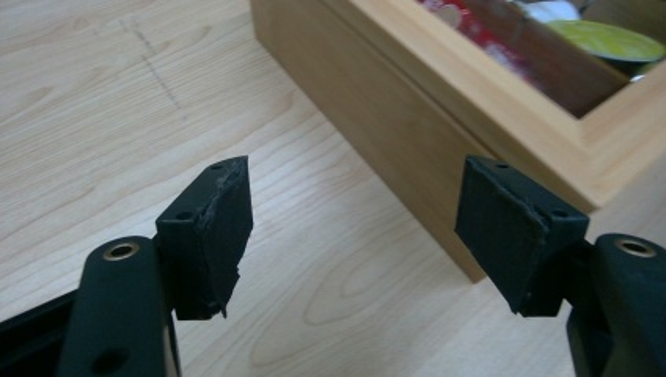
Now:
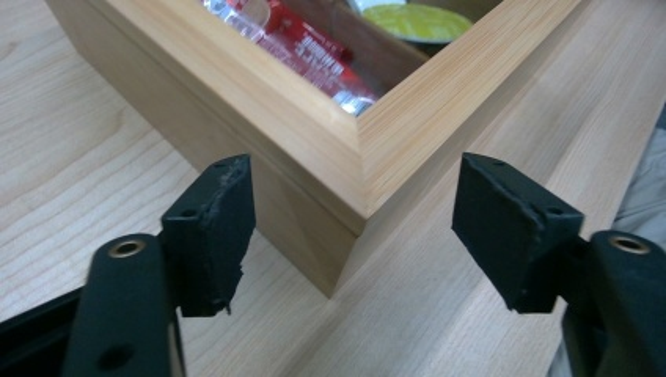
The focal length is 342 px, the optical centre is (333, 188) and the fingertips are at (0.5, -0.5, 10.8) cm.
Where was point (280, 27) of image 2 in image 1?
[468, 32]
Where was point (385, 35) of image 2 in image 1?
[576, 49]
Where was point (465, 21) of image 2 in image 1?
[652, 42]
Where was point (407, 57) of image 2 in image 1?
[599, 71]
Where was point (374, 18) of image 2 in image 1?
[560, 32]
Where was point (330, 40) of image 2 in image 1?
[510, 49]
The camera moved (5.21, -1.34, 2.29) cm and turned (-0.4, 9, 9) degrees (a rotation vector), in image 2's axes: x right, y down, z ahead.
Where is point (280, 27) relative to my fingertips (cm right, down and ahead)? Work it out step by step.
Same point in image 1: (468, 32)
Lens distortion: small
Corrected for the turn = (468, 32) rotated by (0.4, -9, -9) degrees = (385, 21)
Disparity in x = 385 - 280 = 105 px
Pixels from centre = 385 - 333 = 52 px
Depth = (focal length * move right - pixels from centre * move ahead) / disparity = (342 * 5.21 - 52 * 2.29) / 105 = (1781.82 - 119.08) / 105 = 1662.74 / 105 = 15.8 cm
Right of the camera = (x - centre x) * depth / focal length = (280 - 333) * 15.8 / 342 = -2.4 cm
Down from the camera = (y - centre y) * depth / focal length = (27 - 188) * 15.8 / 342 = -7.4 cm
Offset = (right, down, depth) - fingertips = (-2.4, -7.4, 15.8) - (0.5, -0.5, 10.8) = (-2.9, -6.9, 5.0) cm
Between the fingers? no
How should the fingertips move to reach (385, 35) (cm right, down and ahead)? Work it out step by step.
Same point in image 1: (576, 49)
Lens distortion: small
Corrected for the turn = (576, 49) rotated by (0.4, -9, -9) degrees = (482, 29)
Disparity in x = 482 - 385 = 97 px
Pixels from centre = 482 - 333 = 149 px
Depth = (focal length * move right - pixels from centre * move ahead) / disparity = (342 * 5.21 - 149 * 2.29) / 97 = (1781.82 - 341.21) / 97 = 1440.61 / 97 = 14.9 cm
Right of the camera = (x - centre x) * depth / focal length = (385 - 333) * 14.9 / 342 = 2.3 cm
Down from the camera = (y - centre y) * depth / focal length = (35 - 188) * 14.9 / 342 = -6.7 cm
Offset = (right, down, depth) - fingertips = (2.3, -6.7, 14.9) - (0.5, -0.5, 10.8) = (1.8, -6.2, 4.1) cm
Between the fingers? no
